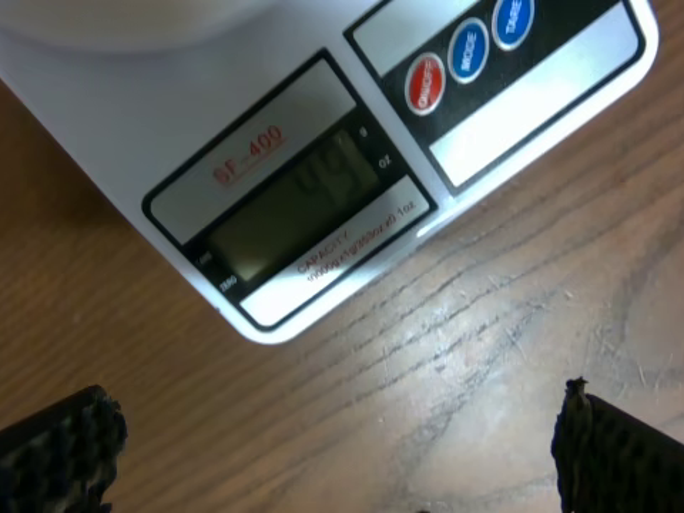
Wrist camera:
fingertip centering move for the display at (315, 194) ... 1 centimeter to the left / 3 centimeters up
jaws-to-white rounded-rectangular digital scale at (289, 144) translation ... 1 centimeter to the left / 4 centimeters up / 6 centimeters forward
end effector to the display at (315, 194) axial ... 6 centimeters
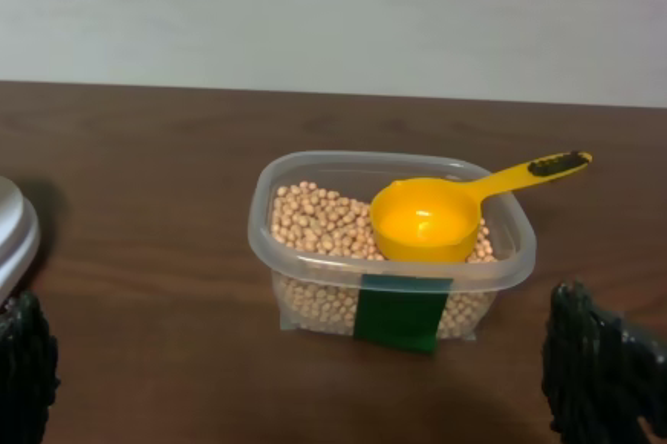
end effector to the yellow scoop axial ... 19 centimeters
